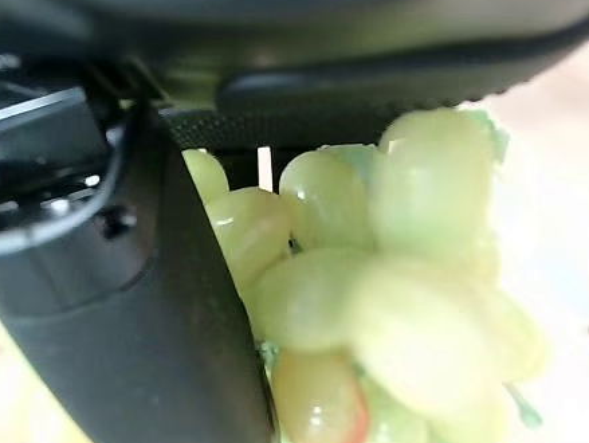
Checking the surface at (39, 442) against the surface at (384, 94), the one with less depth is the surface at (384, 94).
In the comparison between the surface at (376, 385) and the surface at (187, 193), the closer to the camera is the surface at (187, 193).
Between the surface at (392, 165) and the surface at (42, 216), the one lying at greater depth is the surface at (392, 165).
